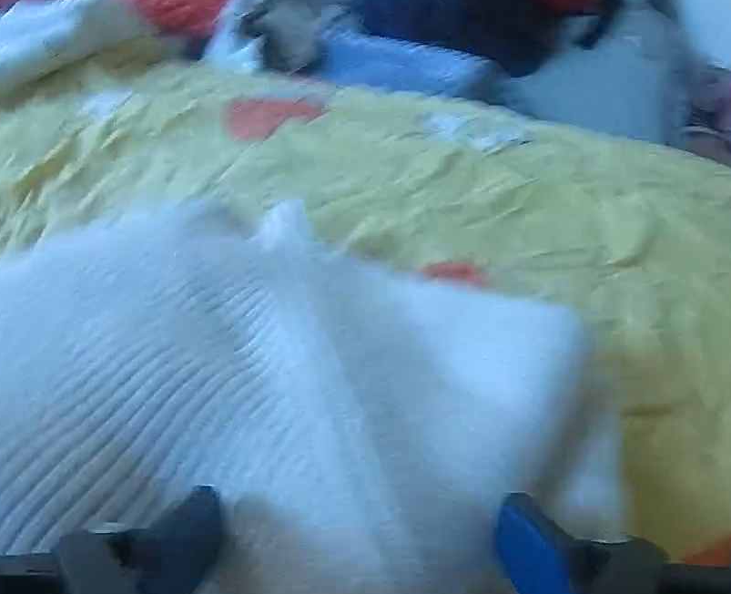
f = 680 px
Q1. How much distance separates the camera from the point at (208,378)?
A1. 18.9cm

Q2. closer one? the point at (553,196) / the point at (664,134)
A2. The point at (553,196)

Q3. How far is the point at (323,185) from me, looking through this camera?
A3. 46.5cm

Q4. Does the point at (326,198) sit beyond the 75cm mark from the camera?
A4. No

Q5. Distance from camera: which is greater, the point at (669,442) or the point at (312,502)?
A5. The point at (669,442)

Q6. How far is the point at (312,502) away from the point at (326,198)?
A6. 32.2cm

